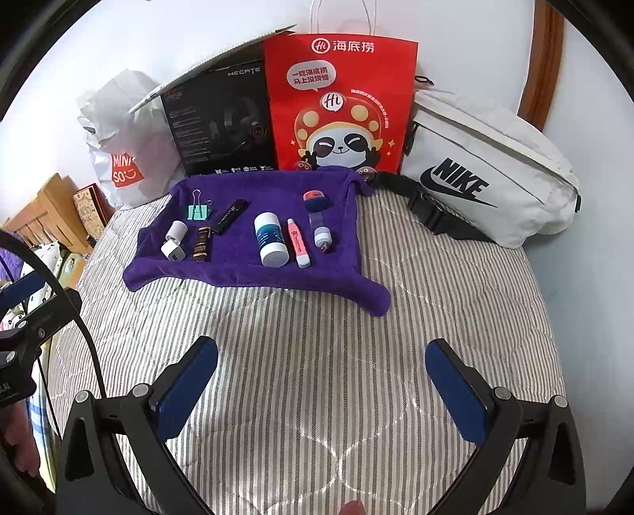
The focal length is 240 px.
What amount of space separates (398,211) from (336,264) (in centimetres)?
15.8

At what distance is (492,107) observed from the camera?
23.9 cm

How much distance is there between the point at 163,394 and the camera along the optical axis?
0.061 m

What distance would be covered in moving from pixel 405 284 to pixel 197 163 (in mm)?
453

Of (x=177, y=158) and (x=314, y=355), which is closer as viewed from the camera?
(x=314, y=355)

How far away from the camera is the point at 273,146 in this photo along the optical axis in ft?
1.328

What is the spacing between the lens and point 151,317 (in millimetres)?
285

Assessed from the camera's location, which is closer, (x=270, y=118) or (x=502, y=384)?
(x=502, y=384)

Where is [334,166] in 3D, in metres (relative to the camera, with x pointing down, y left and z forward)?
(-0.177, -0.021, 0.393)

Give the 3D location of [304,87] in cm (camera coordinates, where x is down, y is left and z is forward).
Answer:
(-28.2, 2.8, 30.1)

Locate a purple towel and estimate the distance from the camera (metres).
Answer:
(238,269), 0.285 metres

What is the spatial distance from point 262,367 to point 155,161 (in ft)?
1.430

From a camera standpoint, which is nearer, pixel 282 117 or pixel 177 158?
pixel 282 117

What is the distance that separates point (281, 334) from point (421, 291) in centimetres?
18.5

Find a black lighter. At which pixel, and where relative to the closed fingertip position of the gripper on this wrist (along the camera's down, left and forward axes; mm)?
(231,216), offset (-122, 149, 241)

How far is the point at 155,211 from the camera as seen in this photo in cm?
42.1

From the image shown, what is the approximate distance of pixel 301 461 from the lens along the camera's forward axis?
19.0 centimetres

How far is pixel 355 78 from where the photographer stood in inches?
11.20

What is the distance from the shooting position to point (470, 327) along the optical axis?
0.269 m
